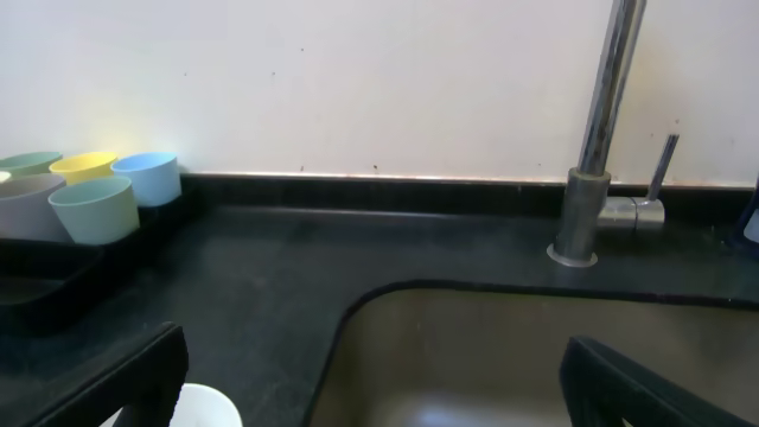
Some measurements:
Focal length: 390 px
Which way should the camera pan to push the tall chrome tap located at (597, 141) out of the frame as quickly as possible: right or left?
Left
To move the low dark upstand located at (391, 195) onto the spot of the tall chrome tap located at (597, 141) by the shortest path, which way does it go in the image, left or right?
Right
